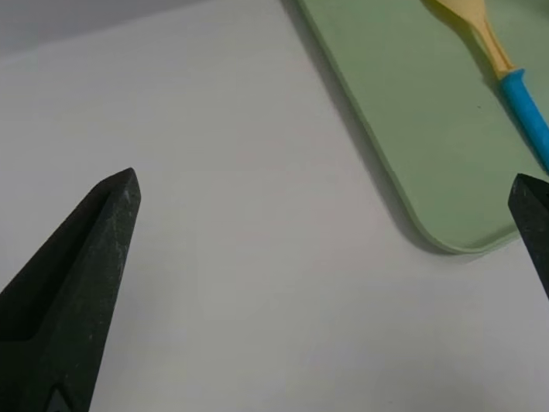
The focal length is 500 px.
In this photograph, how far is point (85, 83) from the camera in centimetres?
30.5

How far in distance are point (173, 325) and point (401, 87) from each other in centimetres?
20.9

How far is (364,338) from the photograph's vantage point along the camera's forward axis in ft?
0.92

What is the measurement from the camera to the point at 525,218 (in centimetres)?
11.4

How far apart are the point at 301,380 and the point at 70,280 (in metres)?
0.21

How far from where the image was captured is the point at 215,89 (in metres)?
0.32

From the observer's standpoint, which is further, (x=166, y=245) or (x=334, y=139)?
(x=334, y=139)

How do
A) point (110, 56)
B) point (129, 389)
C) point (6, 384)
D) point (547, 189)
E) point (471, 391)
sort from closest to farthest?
point (6, 384) < point (547, 189) < point (129, 389) < point (471, 391) < point (110, 56)

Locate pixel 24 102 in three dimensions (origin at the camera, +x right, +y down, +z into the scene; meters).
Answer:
(-0.147, -0.061, 0.296)

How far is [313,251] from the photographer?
29.2cm

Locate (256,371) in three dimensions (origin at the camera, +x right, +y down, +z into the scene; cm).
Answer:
(-0.9, 8.9, 26.8)

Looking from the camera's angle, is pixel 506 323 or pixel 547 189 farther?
pixel 506 323

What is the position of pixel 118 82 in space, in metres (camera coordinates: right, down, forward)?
(-0.096, -0.076, 0.308)

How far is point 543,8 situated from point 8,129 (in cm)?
38.1

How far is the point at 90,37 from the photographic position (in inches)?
12.39

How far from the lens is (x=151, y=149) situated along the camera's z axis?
29.8cm

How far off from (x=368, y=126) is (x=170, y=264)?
0.14 metres

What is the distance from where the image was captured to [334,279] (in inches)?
11.35

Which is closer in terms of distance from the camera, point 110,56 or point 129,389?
point 129,389

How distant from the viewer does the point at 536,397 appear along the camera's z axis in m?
0.28

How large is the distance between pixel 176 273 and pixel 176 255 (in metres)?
0.01

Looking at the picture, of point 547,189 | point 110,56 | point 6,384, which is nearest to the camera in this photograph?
point 6,384

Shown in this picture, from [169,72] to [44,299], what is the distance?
0.25 metres
